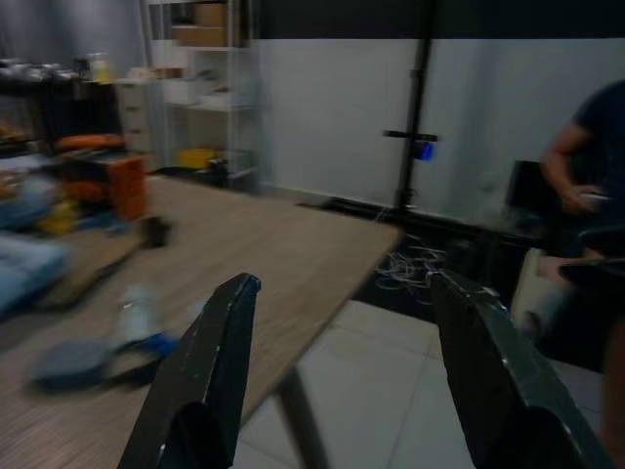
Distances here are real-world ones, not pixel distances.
distance from the point at (x=118, y=372) to the point at (x=571, y=191) is roughly 129 cm
The z-distance from the camera to the point at (x=260, y=232) is 51 cm.
The z-distance from the camera to the point at (x=78, y=148) is 58 cm.
Depth comparison of the point at (x=118, y=372) and the point at (x=237, y=248): the farther is the point at (x=237, y=248).
The depth of the point at (x=92, y=414) is 25 cm.
From the lens, the point at (x=571, y=191) is about 118 cm away.
The distance from the camera to the point at (x=217, y=247) is 47 cm.
